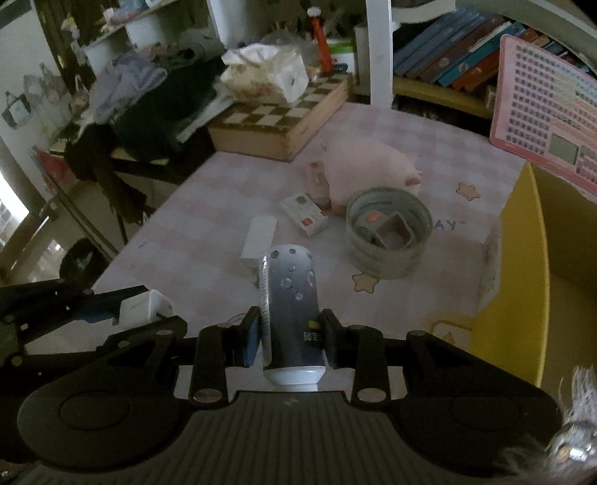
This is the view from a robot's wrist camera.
depth at the pink plush toy at column 368, row 168:
26 centimetres.
farther from camera (the tissue pack at column 265, row 75 vs the yellow container at column 522, row 243):
The tissue pack.
deeper of the chessboard box at column 280, row 123 and the small white box at column 304, row 215:
The chessboard box.
viewer distance to the round grey tin at column 388, row 239:
24 centimetres.
depth at the pink checked tablecloth at column 231, row 179:
38 centimetres.
camera range to the dark blue tube at column 289, row 310:
13 centimetres.
